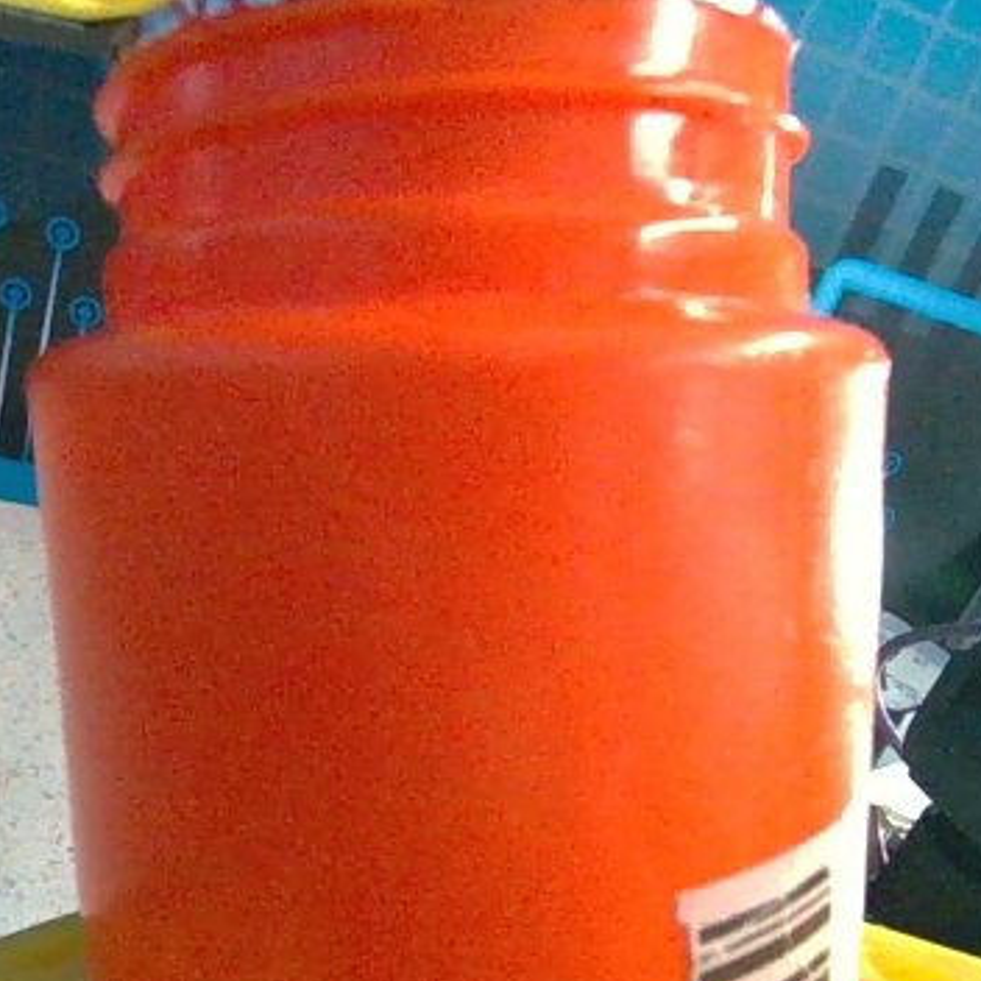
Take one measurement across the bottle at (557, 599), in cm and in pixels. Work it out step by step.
Actual size: about 4.5 cm
Endpoints: (54, 599), (876, 599)
Apparent size = 876 - 54 = 822 px
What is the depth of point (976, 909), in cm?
43.8
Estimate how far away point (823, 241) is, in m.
0.643
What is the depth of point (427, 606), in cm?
4.8
